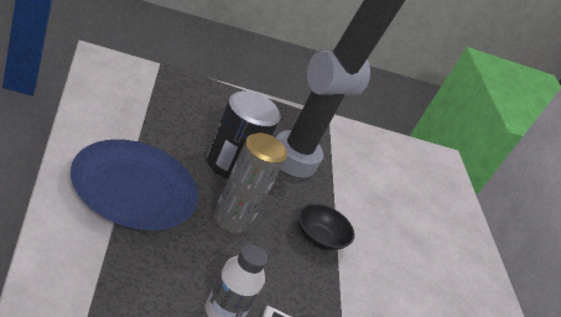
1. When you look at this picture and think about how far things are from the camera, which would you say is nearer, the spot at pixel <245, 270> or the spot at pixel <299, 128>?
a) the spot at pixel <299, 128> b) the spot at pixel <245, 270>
b
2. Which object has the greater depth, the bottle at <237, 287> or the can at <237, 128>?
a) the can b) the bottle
a
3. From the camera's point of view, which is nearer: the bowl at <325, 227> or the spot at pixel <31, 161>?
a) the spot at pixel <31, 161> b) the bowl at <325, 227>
b
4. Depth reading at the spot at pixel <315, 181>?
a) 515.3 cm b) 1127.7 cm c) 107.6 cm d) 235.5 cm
c
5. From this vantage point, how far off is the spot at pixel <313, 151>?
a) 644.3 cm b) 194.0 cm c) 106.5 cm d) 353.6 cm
c
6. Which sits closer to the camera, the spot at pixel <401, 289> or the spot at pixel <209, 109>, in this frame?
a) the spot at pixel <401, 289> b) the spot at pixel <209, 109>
a
